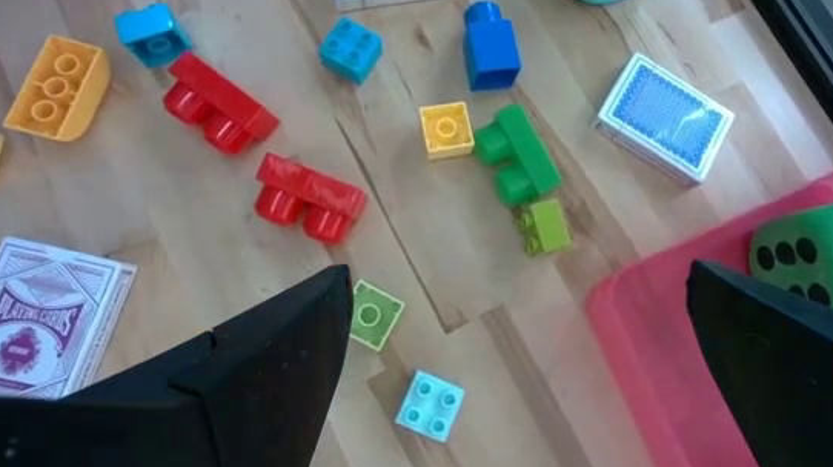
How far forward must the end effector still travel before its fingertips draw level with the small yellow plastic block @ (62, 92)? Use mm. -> 222
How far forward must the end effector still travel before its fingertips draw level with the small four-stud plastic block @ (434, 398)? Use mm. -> 144
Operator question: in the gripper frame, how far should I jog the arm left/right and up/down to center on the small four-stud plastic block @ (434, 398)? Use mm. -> 41 to the left / 158 down
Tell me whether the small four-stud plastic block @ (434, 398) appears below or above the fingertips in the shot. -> below
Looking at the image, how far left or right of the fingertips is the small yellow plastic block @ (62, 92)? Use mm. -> 278 to the left
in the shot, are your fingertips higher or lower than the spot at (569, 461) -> higher
